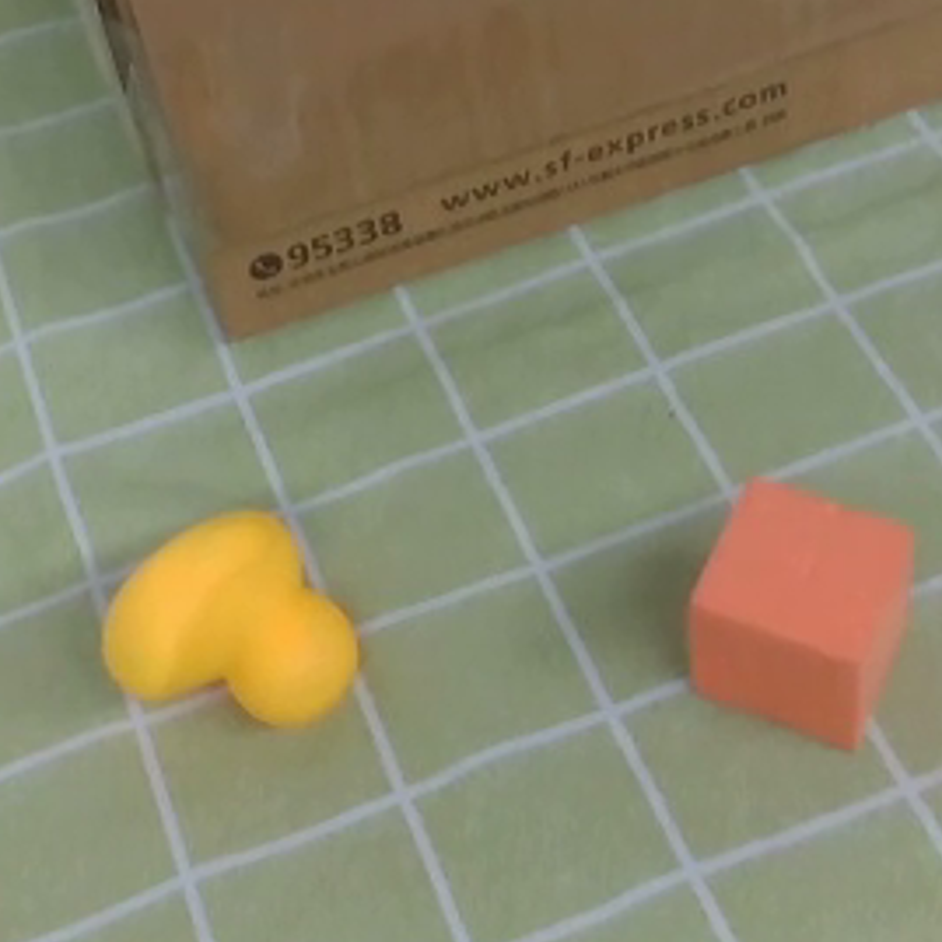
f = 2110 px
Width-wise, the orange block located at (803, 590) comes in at 4.2 cm.
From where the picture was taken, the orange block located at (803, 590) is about 44.1 cm away.
